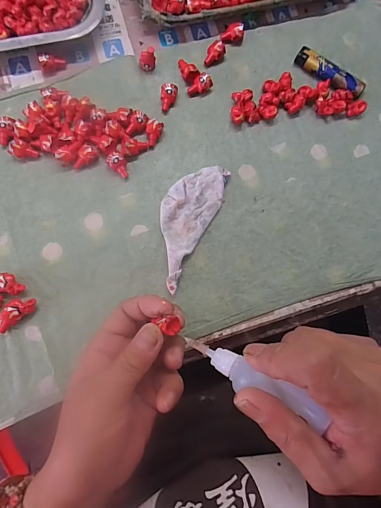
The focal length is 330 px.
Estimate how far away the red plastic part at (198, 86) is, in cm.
33.7
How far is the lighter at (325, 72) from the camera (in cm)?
35.4
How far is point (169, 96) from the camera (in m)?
0.327
